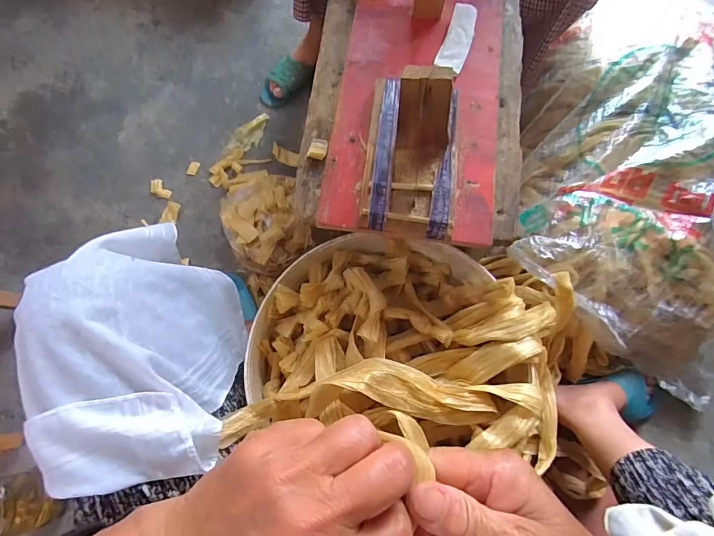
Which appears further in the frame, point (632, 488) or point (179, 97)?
point (179, 97)

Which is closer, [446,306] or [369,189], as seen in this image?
[369,189]

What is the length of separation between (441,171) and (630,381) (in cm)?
61.6

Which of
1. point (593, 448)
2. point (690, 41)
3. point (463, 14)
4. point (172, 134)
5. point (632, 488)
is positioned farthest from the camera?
point (172, 134)

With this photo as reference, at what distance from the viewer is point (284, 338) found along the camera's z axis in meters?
0.443

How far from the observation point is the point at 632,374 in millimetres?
730

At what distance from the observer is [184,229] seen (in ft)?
2.812

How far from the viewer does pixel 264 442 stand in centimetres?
18.2

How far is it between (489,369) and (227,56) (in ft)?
3.204

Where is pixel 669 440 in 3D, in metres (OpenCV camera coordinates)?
(0.585, 0.322, 0.746)

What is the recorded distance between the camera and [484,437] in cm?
38.9

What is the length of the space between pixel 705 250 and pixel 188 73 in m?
1.126

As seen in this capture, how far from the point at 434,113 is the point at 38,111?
1050mm

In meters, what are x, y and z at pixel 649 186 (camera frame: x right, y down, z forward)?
(0.488, -0.135, 0.664)

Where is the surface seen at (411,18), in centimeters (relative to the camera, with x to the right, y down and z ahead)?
(6.2, -28.4, 45.3)

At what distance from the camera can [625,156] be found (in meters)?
0.693

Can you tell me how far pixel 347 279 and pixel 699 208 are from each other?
0.600 meters

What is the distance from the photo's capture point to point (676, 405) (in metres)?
0.739

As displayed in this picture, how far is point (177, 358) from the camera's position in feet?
1.215

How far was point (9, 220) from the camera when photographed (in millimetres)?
843

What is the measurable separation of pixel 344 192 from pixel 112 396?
0.879 feet

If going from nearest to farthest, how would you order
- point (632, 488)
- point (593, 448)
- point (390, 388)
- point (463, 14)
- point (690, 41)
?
1. point (390, 388)
2. point (463, 14)
3. point (632, 488)
4. point (593, 448)
5. point (690, 41)

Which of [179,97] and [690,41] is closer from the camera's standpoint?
[690,41]
